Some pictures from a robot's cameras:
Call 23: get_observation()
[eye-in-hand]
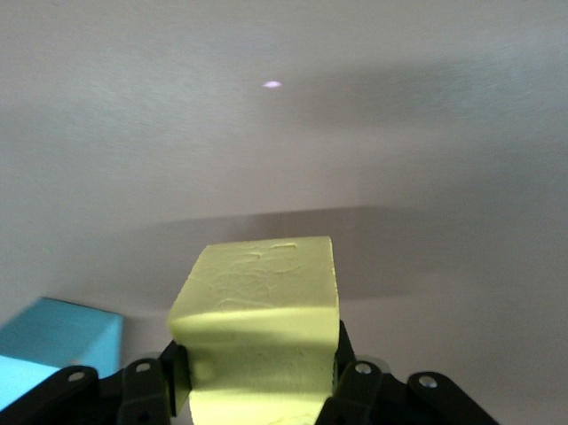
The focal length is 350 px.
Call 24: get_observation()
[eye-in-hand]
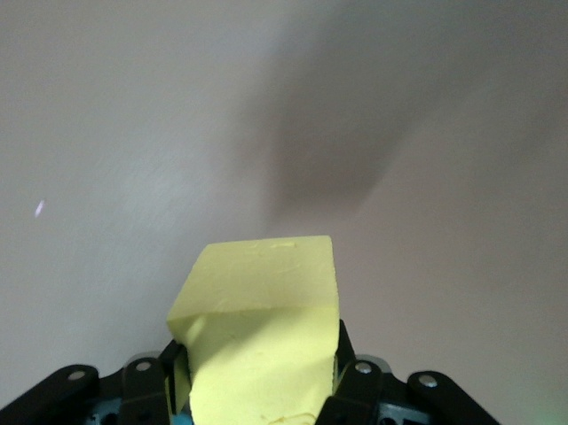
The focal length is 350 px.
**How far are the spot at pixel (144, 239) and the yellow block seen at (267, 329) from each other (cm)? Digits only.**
19

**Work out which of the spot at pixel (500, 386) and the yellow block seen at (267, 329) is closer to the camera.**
yellow block seen at (267, 329)

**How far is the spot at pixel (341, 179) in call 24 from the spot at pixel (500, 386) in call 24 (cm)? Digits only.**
30

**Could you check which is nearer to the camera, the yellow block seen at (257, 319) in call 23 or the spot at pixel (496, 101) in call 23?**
yellow block seen at (257, 319) in call 23

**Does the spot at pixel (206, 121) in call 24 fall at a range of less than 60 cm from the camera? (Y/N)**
Y

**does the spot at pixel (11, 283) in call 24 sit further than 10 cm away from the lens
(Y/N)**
Y

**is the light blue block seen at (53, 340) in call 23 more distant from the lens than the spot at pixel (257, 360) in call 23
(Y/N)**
Y

